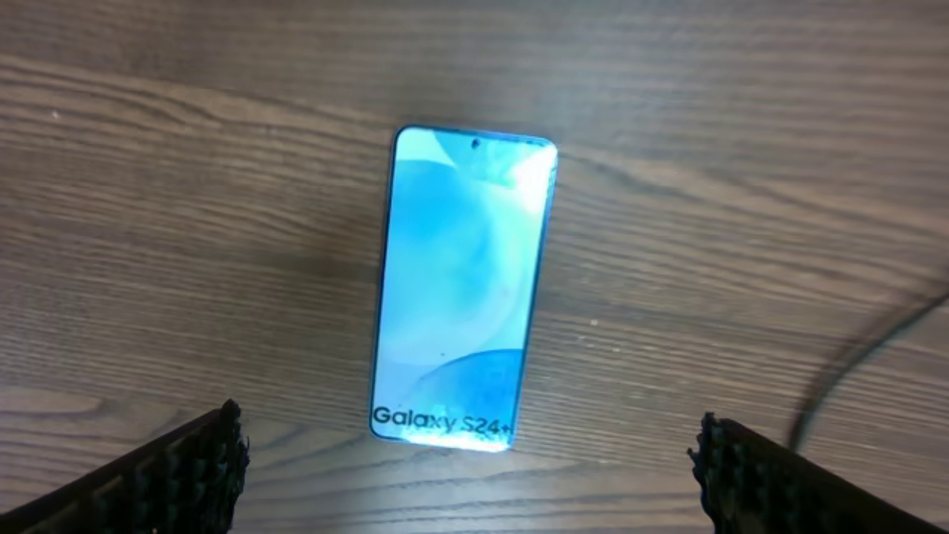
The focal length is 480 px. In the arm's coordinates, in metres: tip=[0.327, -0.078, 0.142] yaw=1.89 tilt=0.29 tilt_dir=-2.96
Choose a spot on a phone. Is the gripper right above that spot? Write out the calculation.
Phone: at (469, 177)
Spot straight below the gripper: (461, 290)
Offset right in the picture ≈ 0.003 m
Offset up in the picture ≈ 0.055 m
Picture right, in the arm's axes = (cos(yaw), sin(yaw)) = (cos(1.89), sin(1.89)) = (-0.314, 0.949)
Picture up, in the arm's axes = (-sin(yaw), cos(yaw)) = (-0.949, -0.314)
Move = offset right × picture right + offset up × picture up = 0.003 × (-0.314, 0.949) + 0.055 × (-0.949, -0.314) = (-0.053, -0.014) m
New position = tip + move = (0.327, -0.078) + (-0.053, -0.014) = (0.274, -0.092) m
Length of the move = √((-0.053)² + (-0.014)²) = 0.055 m
Lined up (within 0.02 m)? 0.055 ≥ 0.02, so no
